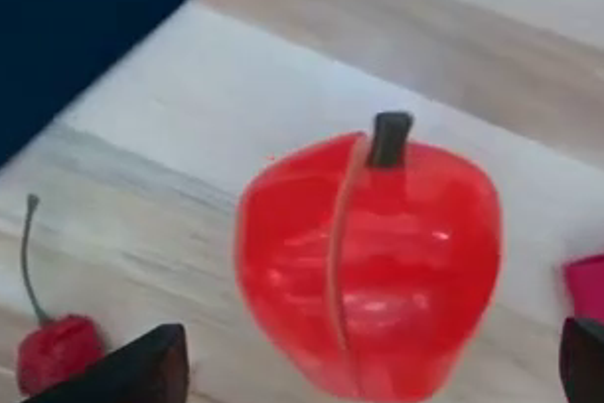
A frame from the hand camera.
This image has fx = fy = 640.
In the camera view, does sliding the small cherry at column 54, row 350 toward the red apple mean moving it right or left? Format: JSON -> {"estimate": "right"}
Split the photo with one vertical cut so the small cherry at column 54, row 350 and the red apple land in different parts: is the red apple in the right or left part? Format: JSON -> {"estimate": "right"}
